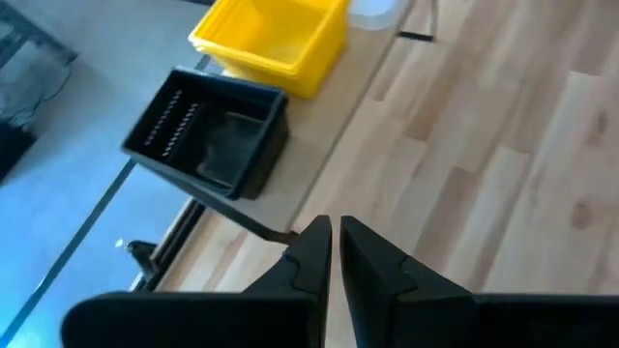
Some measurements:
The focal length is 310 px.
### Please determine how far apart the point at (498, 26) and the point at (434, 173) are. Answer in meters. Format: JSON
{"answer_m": 0.277}

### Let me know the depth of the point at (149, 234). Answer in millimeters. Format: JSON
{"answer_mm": 1673}

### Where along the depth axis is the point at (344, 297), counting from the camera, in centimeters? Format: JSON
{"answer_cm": 41.3}

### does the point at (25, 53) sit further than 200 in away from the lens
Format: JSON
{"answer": false}

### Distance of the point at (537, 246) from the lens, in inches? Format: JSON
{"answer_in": 14.6}

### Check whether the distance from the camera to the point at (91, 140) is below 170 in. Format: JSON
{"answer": true}

